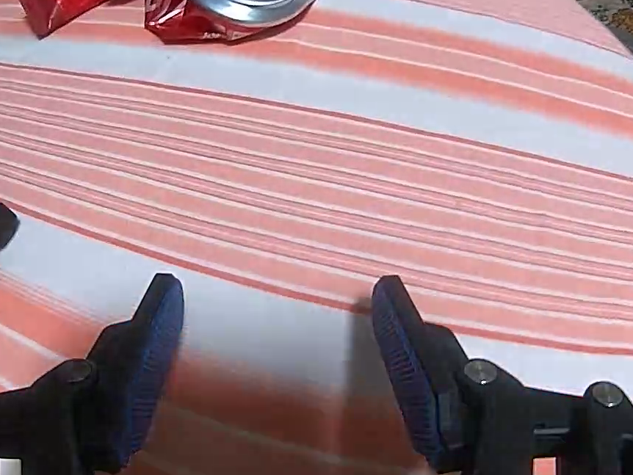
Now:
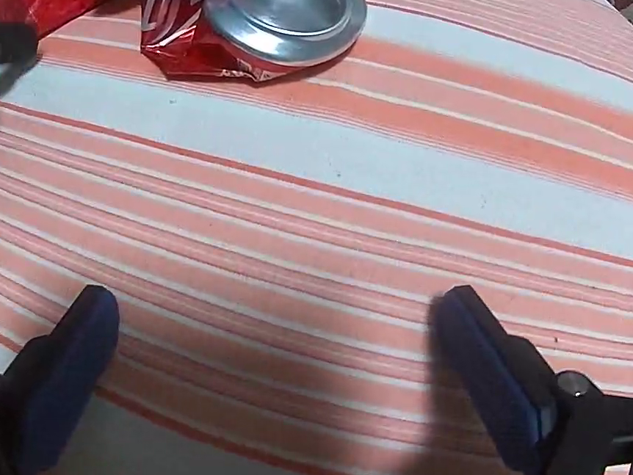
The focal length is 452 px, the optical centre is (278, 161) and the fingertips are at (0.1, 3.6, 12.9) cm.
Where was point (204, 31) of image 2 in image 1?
[191, 8]
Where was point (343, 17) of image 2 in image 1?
out of view
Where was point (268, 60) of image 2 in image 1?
[237, 23]
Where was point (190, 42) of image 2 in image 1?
[181, 17]
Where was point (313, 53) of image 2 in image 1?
[271, 17]
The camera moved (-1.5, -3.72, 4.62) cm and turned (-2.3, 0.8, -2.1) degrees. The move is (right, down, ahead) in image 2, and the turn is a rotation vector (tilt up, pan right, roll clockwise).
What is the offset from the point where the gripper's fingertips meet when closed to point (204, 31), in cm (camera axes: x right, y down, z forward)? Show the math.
In image 1: (191, 8)
Lens distortion: too large to triangulate
Estimated depth ≈ 16.1 cm
Right of the camera ≈ -2.7 cm
Down from the camera ≈ -4.8 cm
From the fingertips = (right, down, depth) - fingertips = (-2.7, -4.8, 16.1) - (0.1, 3.6, 12.9) = (-2.8, -8.4, 3.2) cm
Between the fingers? no
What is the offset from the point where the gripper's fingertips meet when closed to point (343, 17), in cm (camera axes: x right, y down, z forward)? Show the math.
In image 1: out of view, so can't triangulate
Estimated depth ≈ 16.9 cm
Right of the camera ≈ 2.5 cm
Down from the camera ≈ -5.6 cm
From the fingertips = (right, down, depth) - fingertips = (2.5, -5.6, 16.9) - (0.1, 3.6, 12.9) = (2.4, -9.2, 4.0) cm
Between the fingers? no
